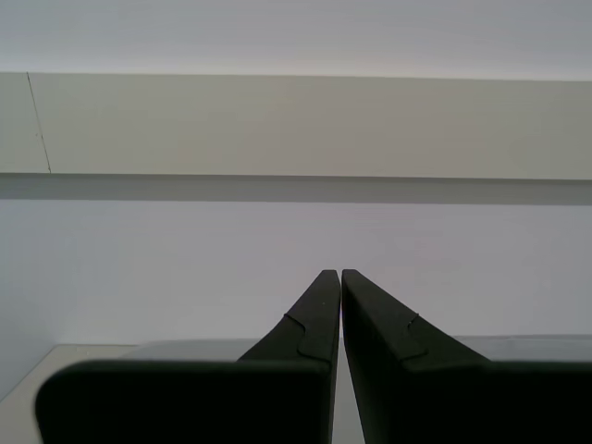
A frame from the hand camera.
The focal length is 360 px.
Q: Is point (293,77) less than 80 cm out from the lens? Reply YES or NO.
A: YES
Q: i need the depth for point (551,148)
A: around 46.3 cm
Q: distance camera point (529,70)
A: around 45.8 cm
